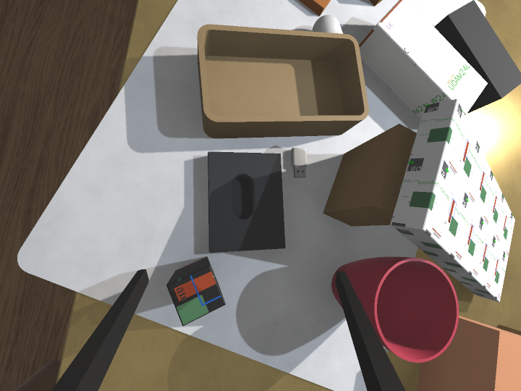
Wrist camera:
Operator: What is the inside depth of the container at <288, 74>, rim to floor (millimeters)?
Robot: About 36 mm
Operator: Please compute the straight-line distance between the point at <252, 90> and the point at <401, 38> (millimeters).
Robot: About 167 mm
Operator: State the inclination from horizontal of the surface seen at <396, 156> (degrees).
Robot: About 0°
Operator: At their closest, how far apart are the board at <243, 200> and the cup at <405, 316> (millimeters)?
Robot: About 58 mm
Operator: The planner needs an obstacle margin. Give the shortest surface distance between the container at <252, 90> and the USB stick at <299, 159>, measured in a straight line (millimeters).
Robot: About 14 mm
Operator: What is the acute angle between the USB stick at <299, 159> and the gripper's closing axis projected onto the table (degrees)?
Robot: About 88°
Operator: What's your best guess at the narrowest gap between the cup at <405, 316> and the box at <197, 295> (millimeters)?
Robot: About 102 mm
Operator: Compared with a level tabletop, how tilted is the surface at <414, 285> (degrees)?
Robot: About 83°
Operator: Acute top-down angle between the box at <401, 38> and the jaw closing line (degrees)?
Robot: About 41°
